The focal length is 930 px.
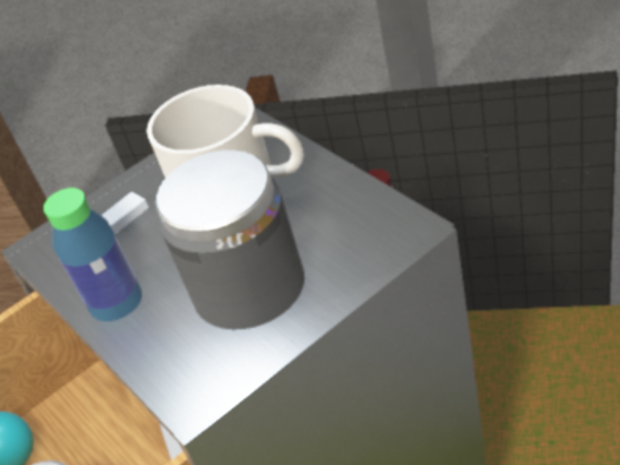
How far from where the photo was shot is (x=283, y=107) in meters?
1.386

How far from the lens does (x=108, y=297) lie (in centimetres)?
71.0

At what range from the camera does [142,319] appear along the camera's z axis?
722 millimetres

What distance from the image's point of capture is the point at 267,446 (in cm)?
68.9

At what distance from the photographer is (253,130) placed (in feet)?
2.494

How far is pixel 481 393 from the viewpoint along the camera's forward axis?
1.177 m

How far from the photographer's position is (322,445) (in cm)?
73.6
